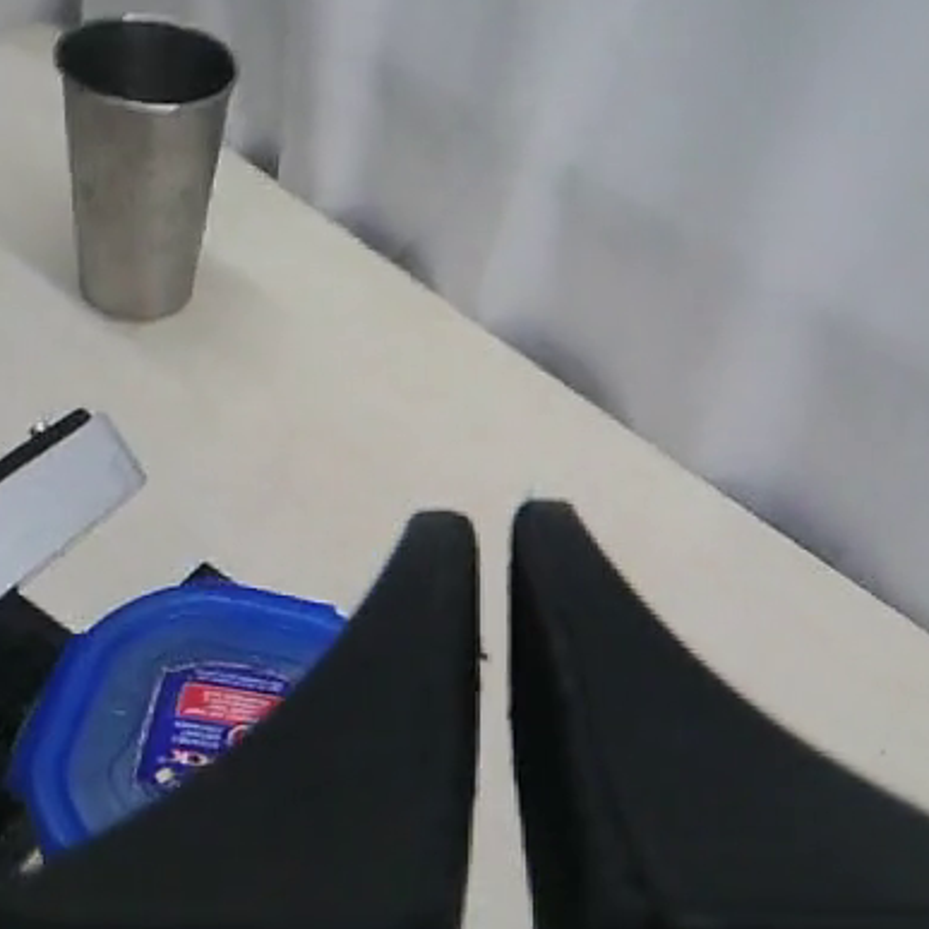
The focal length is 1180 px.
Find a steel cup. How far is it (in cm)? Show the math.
Pixel: (142, 159)
Endpoints: (145, 18), (145, 320)
Apparent size = 320 - 18 = 302 px
Actual size ≈ 17.3 cm
Depth = focal length * actual size / apparent size = 1180 * 17.3 / 302 = 67.6 cm
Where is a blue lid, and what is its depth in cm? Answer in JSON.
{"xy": [174, 711], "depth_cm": 29.7}
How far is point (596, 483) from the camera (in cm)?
67.0
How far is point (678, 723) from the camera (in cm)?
7.5
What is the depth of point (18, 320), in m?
0.660
